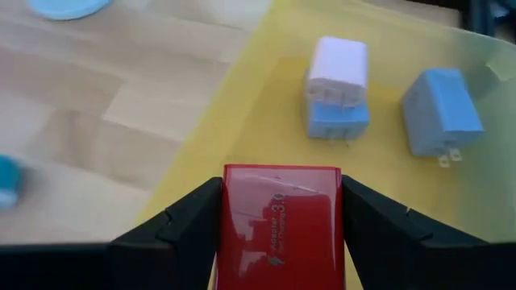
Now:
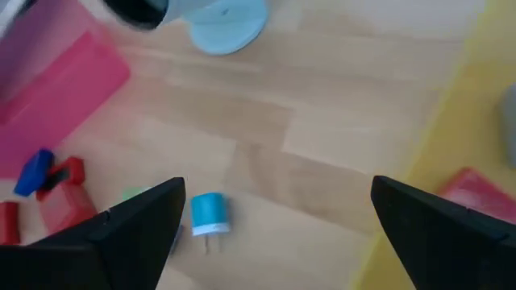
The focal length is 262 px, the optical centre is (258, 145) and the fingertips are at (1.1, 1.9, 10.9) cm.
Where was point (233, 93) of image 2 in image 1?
[62, 60]
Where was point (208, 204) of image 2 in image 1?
out of view
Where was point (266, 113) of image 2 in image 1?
[93, 81]
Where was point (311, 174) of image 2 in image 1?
[127, 141]
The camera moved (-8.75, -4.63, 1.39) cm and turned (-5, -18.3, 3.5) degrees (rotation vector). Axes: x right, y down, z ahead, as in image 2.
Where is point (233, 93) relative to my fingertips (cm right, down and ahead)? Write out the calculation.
Match in image 1: (62, 60)
Lens distortion: small
Corrected for the turn = (62, 60) rotated by (5, 18.3, -3.5) degrees = (162, 58)
Disparity in x = 162 - 233 = -71 px
Pixels from centre = 162 - 258 = -96 px
Depth = (focal length * move right - pixels from centre * move ahead) / disparity = (262 * (-8.75) - (-96) * 1.39) / (-71) = (-2292.5 - (-133.44)) / (-71) = -2159.06 / (-71) = 30.4 cm
Right of the camera = (x - centre x) * depth / focal length = (233 - 258) * 30.4 / 262 = -2.9 cm
Down from the camera = (y - centre y) * depth / focal length = (93 - 145) * 30.4 / 262 = -6.0 cm
Offset = (right, down, depth) - fingertips = (-2.9, -6.0, 30.4) - (1.1, 1.9, 10.9) = (-4.0, -7.9, 19.5) cm
Between the fingers? no
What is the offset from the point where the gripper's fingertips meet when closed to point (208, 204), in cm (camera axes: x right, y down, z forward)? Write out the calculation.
Match in image 1: out of view, so can't triangulate
Depth ≈ 23.2 cm
Right of the camera = (x - centre x) * depth / focal length = (208 - 258) * 23.2 / 262 = -4.4 cm
Down from the camera = (y - centre y) * depth / focal length = (204 - 145) * 23.2 / 262 = 5.2 cm
Offset = (right, down, depth) - fingertips = (-4.4, 5.2, 23.2) - (1.1, 1.9, 10.9) = (-5.5, 3.3, 12.3) cm
Between the fingers? no
